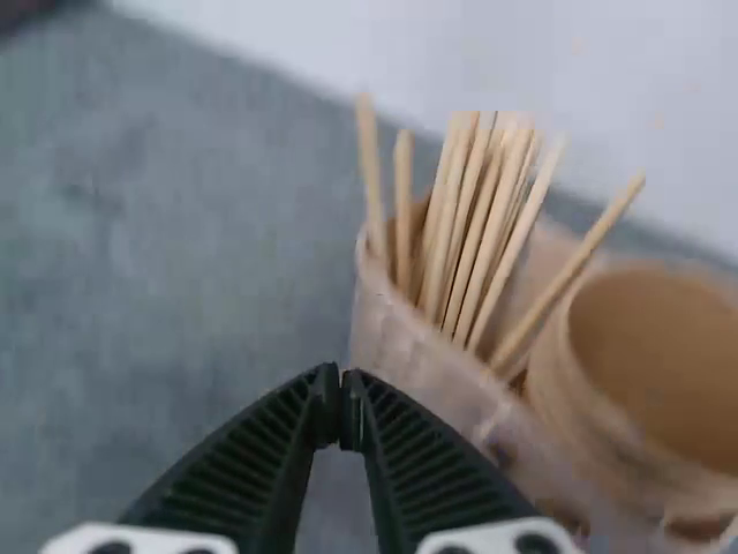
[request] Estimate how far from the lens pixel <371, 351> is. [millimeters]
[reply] 214 mm.
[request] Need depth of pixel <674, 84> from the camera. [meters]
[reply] 0.350 m.
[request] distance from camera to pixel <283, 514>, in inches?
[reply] 3.5 in.
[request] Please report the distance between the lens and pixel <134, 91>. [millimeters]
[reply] 442 mm.
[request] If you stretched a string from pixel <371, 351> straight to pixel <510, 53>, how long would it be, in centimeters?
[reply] 27.8 cm.
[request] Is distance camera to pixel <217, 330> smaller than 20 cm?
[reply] No.
